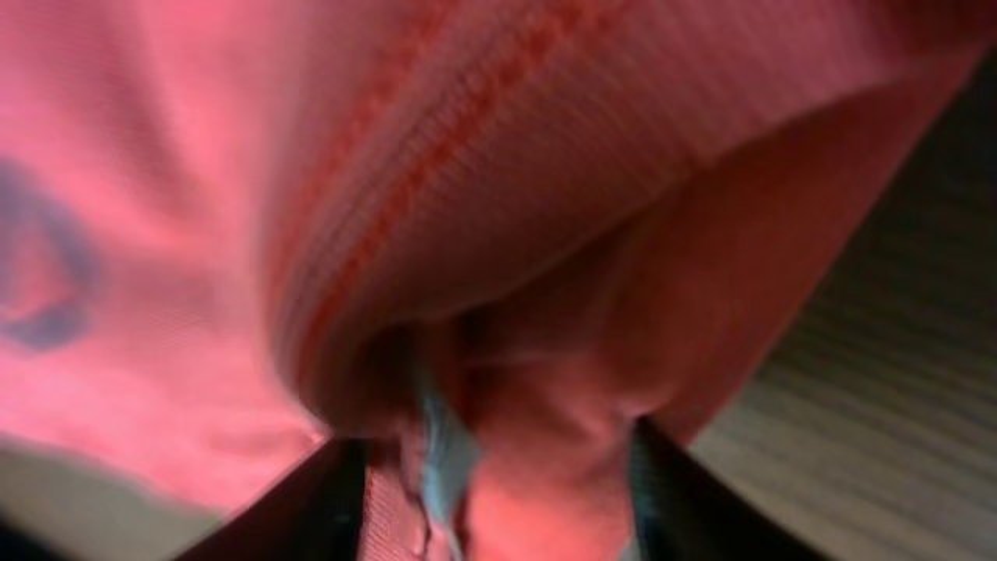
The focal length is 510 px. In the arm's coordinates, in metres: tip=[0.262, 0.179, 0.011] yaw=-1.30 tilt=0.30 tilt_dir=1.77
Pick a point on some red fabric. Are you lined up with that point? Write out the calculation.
Red fabric: pixel (544, 156)
Where the gripper would land: (512, 418)
Error right in the image ≈ 0.005 m
Error up in the image ≈ 0.056 m
Image right, in the arm's axes = (cos(yaw), sin(yaw)) = (cos(-1.30), sin(-1.30)) = (0.267, -0.964)
Image up, in the arm's axes = (-sin(yaw), cos(yaw)) = (0.964, 0.267)
Move = error right × image right + error up × image up = 0.005 × (0.267, -0.964) + 0.056 × (0.964, 0.267) = (0.055, 0.010) m
Goal = tip + move = (0.262, 0.179) + (0.055, 0.010) = (0.317, 0.189) m
Distance to move = √(0.055² + 0.010²) = 0.056 m
Lined up (within 0.02 m)? 0.056 ≥ 0.02, so no
